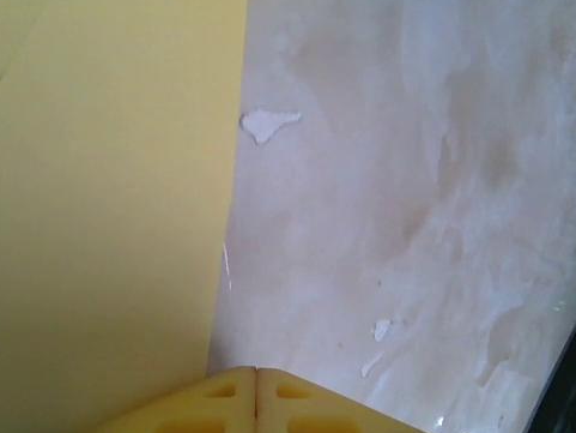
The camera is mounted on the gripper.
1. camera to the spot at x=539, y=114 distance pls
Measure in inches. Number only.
8.0
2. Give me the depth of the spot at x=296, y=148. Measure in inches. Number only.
4.0
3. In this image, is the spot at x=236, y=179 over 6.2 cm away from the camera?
Yes.
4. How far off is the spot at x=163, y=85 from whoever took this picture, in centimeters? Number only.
7.6
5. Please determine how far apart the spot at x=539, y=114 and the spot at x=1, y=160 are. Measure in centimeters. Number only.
20.4
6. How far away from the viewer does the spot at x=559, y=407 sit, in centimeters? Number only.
27.0
